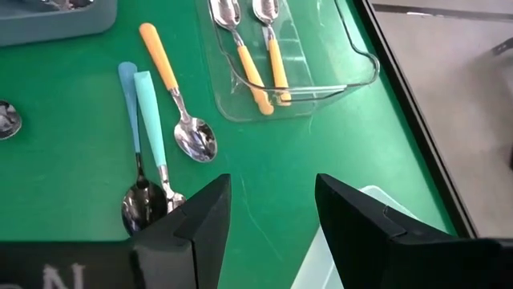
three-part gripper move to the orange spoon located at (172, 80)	left by 10.7 cm, then up by 1.7 cm, then forward by 21.4 cm
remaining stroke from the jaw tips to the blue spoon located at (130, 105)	18.5 cm
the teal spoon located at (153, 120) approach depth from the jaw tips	17.4 cm
